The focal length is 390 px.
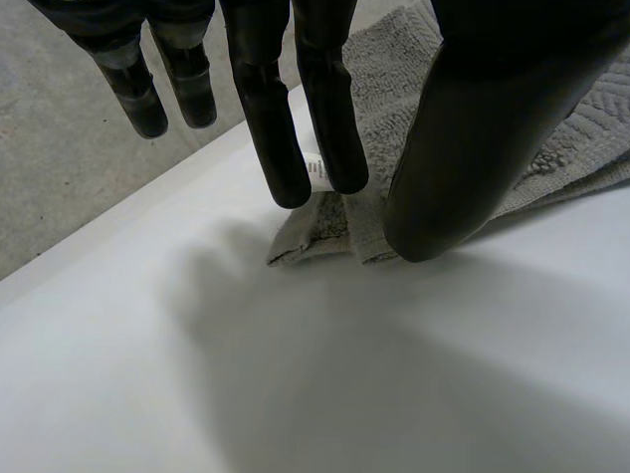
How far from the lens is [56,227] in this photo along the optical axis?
0.454 metres

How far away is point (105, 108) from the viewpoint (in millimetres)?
465

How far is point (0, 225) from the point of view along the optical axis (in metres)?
0.426

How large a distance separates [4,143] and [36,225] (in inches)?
3.62

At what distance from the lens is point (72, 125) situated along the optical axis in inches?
17.69

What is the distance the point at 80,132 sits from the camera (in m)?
0.455

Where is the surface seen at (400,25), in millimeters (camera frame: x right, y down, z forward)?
(47, -117, 216)

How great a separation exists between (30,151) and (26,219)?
7.6 cm

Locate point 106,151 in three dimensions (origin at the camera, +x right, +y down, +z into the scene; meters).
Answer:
(-0.252, -0.103, 0.473)

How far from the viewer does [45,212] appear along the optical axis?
0.447 metres

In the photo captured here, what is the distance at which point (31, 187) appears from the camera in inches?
17.17

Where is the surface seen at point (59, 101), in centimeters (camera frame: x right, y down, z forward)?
(-28.8, -15.3, 43.9)

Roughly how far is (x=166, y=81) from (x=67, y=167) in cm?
16.1

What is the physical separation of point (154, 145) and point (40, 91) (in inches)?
5.07

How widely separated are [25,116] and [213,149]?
0.200 m

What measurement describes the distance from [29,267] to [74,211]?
83 mm

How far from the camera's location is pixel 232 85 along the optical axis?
54.7cm

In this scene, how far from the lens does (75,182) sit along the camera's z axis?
459 millimetres
